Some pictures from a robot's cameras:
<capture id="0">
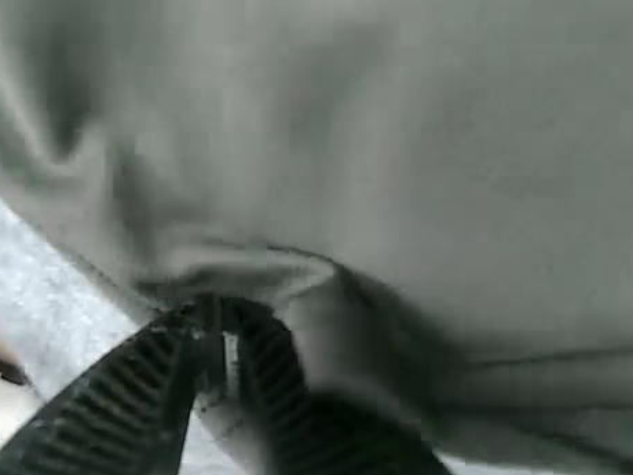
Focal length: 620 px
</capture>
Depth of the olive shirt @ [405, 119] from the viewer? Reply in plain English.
The depth is 105 millimetres.
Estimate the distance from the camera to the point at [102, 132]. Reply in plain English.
Somewhere near 131 millimetres.
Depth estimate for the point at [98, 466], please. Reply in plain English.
Somewhere near 86 millimetres.
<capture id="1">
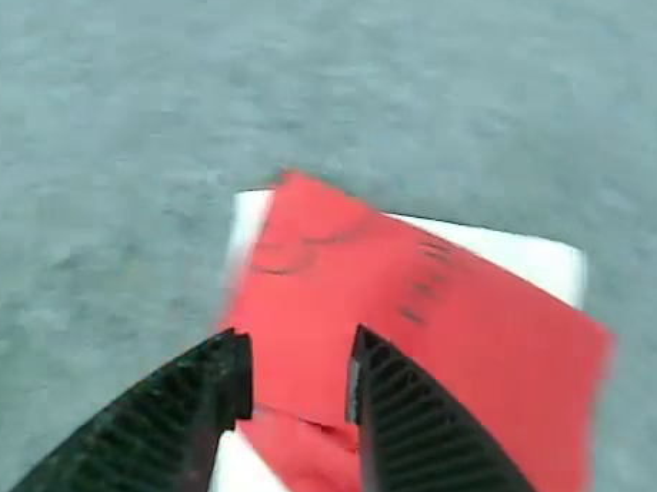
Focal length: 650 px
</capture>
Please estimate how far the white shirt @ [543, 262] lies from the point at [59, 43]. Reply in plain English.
Just about 244 millimetres.
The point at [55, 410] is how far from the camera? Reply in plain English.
About 271 millimetres.
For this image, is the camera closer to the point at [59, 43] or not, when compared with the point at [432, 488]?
No
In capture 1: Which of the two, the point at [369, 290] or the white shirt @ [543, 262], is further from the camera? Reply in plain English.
The white shirt @ [543, 262] is the farther one.
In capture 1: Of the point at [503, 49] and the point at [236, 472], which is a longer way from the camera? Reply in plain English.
The more distant is the point at [503, 49].
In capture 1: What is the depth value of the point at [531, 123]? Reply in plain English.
345 millimetres or so.
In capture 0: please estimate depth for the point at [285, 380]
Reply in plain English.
It's roughly 106 millimetres from the lens.
